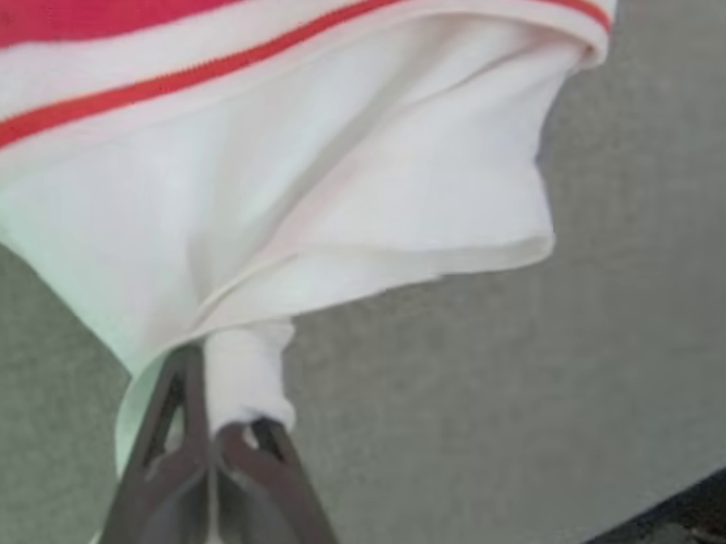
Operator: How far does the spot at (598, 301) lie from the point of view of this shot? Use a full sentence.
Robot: The camera sees the spot at (598, 301) at a depth of 7.3 inches.
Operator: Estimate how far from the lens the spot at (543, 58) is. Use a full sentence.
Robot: Along the camera's viewing axis, the spot at (543, 58) is 5.7 inches out.
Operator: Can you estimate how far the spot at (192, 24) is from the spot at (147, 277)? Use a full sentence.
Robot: In the real scene, the spot at (147, 277) and the spot at (192, 24) are separated by 2.0 inches, point to point.
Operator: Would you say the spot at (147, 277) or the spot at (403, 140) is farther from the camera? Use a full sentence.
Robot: Seen from the camera, of the spot at (147, 277) and the spot at (403, 140) the further one is the spot at (403, 140).
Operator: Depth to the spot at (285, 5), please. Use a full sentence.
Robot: The spot at (285, 5) lies at roughly 5.1 inches from the camera.
